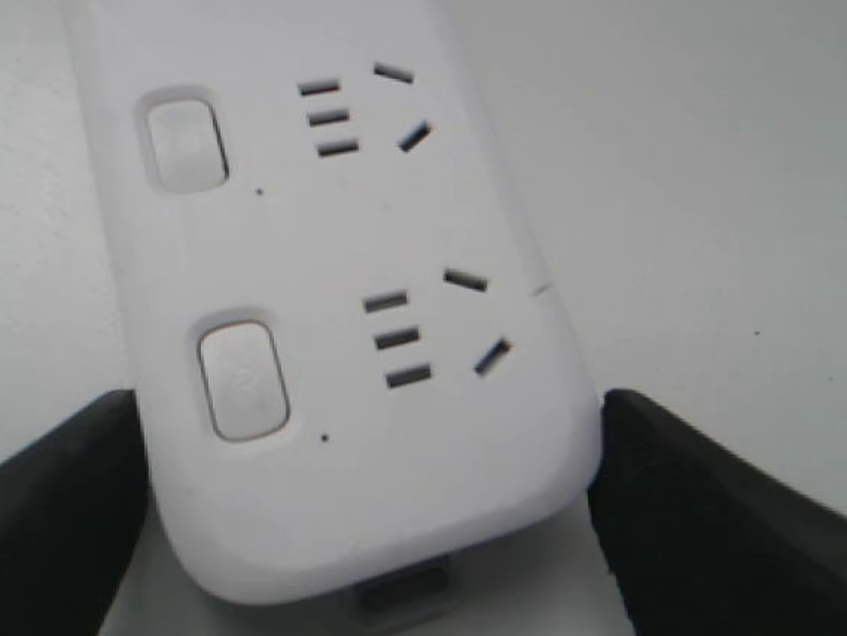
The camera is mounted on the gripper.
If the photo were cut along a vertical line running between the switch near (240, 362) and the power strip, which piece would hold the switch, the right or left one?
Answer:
left
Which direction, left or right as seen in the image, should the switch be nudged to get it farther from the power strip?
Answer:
left
